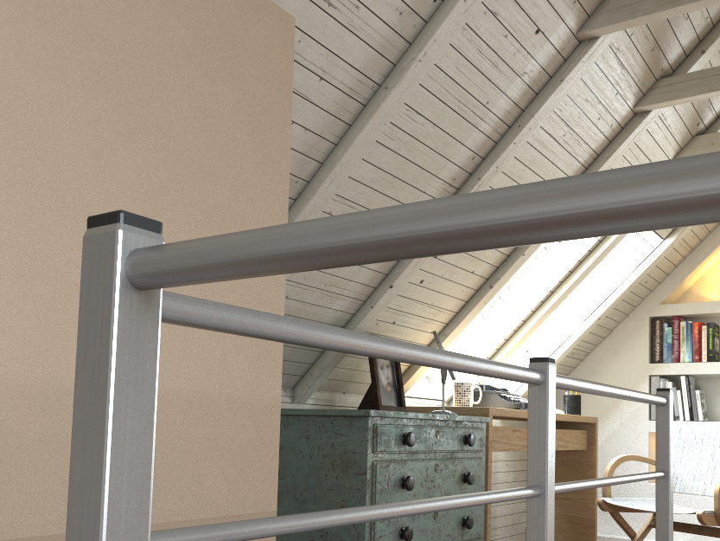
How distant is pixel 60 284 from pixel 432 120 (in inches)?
53.0

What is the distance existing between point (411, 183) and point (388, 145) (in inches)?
8.3

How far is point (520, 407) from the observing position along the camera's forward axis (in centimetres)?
316

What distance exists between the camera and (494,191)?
0.30m

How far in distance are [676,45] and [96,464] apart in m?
2.74

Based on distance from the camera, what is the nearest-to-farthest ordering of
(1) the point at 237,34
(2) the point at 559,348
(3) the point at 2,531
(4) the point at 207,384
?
(3) the point at 2,531, (4) the point at 207,384, (1) the point at 237,34, (2) the point at 559,348

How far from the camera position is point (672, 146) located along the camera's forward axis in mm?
3205

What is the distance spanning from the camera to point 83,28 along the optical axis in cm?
120

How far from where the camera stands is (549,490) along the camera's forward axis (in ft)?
3.59

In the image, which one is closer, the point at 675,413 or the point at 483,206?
the point at 483,206

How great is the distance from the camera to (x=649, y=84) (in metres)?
2.77

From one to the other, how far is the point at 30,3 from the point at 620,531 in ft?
13.2

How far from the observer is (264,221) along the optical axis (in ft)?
4.90

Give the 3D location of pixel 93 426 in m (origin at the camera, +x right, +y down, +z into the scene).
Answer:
(-0.14, 0.08, 0.40)

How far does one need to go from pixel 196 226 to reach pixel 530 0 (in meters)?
1.24

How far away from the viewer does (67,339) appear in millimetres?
1109

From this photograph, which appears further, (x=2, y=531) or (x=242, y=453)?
(x=242, y=453)

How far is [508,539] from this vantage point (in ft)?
13.7

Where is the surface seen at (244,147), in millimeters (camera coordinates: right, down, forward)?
(-217, -227, 1469)

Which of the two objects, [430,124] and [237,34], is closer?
[237,34]

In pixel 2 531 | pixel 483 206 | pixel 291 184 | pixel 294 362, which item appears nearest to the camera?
pixel 483 206

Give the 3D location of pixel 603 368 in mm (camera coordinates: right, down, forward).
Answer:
(1424, 568, 4396)

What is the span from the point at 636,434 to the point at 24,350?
3.84 m
